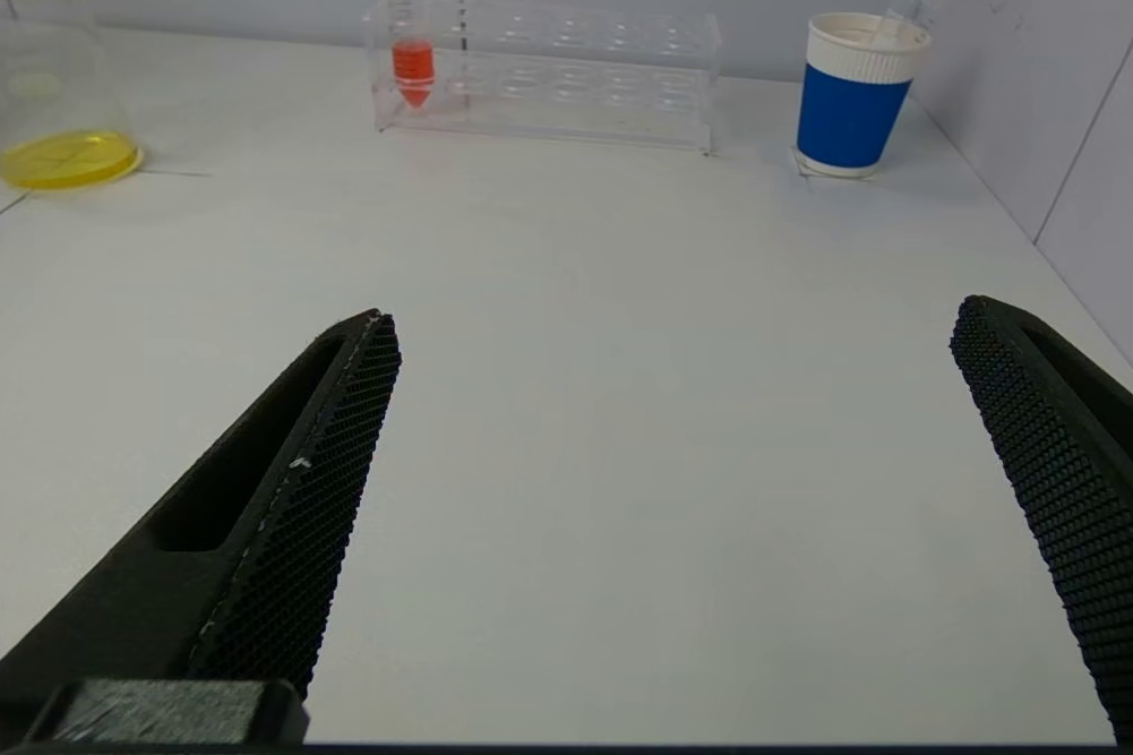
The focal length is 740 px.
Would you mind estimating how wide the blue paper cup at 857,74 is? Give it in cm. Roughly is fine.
about 6 cm
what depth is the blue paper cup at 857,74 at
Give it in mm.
about 457 mm
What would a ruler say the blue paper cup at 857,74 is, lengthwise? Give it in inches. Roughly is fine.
about 4 in
